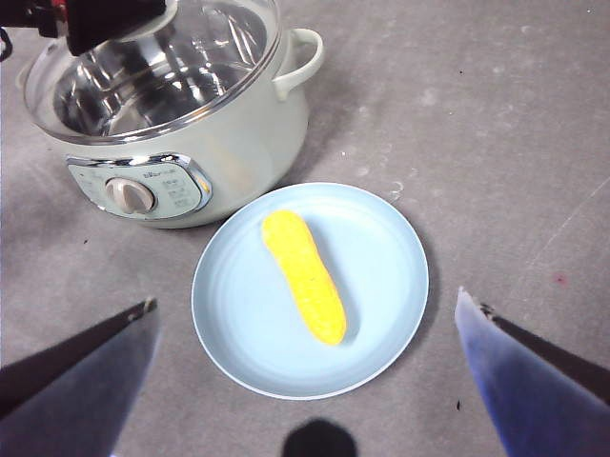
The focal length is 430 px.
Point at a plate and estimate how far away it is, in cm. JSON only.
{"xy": [253, 332], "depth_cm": 36.0}
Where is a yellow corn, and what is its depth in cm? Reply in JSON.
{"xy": [287, 235], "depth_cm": 36.8}
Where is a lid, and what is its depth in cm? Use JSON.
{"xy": [143, 85], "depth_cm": 48.6}
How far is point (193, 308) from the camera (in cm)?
35.9
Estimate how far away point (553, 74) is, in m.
0.479
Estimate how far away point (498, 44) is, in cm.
52.4
